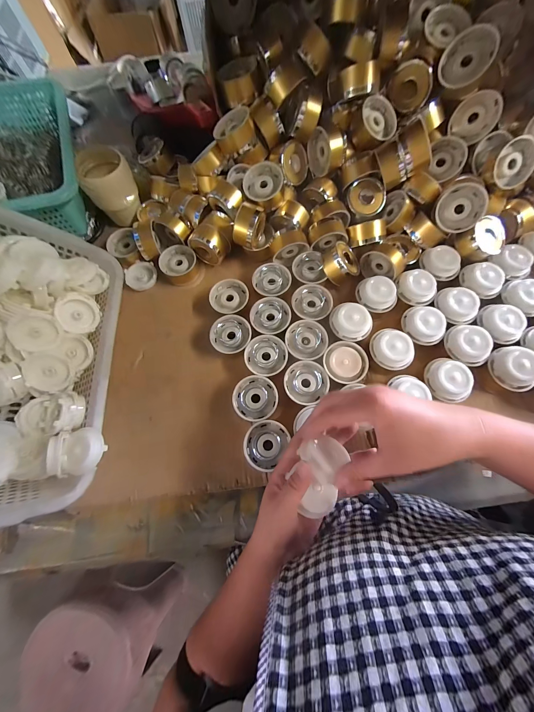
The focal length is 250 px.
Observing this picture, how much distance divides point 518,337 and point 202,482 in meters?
0.52

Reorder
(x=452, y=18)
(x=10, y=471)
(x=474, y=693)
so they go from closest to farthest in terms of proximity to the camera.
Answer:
(x=474, y=693)
(x=10, y=471)
(x=452, y=18)

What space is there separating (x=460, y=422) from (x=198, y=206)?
506mm

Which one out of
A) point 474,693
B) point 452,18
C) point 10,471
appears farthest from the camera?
point 452,18

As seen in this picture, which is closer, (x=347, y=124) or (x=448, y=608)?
(x=448, y=608)

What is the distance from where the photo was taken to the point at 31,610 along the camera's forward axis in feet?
3.01

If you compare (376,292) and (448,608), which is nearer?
(448,608)

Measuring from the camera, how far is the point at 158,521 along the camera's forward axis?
1.202 ft

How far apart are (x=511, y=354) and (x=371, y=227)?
0.28 metres

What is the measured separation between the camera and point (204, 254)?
46.8 centimetres

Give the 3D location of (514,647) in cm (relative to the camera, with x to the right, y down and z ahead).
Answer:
(13.5, 15.9, 13.7)

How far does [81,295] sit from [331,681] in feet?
1.66

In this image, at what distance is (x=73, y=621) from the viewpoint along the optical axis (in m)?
0.67

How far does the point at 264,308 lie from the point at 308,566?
0.34 metres

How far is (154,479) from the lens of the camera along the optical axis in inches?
14.93

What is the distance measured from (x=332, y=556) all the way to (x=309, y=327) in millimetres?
295

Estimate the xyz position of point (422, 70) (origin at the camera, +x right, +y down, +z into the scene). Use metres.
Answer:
(0.236, -0.434, 0.381)

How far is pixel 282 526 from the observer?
0.843 feet

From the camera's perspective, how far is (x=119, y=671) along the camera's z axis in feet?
2.33

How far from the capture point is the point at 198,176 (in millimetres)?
463

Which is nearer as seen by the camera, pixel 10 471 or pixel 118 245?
pixel 10 471

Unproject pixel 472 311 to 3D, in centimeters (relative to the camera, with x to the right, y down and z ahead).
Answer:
(32.5, -7.0, 39.5)

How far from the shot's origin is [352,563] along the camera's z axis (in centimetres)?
20.1
